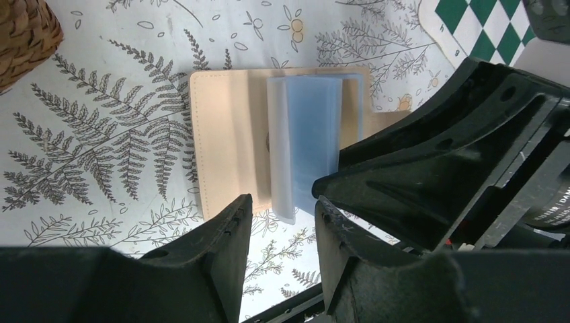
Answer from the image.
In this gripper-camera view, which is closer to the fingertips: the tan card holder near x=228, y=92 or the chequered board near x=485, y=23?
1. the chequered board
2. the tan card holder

2

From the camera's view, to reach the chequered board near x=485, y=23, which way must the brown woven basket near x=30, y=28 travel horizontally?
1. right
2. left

1

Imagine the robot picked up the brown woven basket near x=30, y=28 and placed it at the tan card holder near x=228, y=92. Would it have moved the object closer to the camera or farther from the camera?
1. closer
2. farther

2

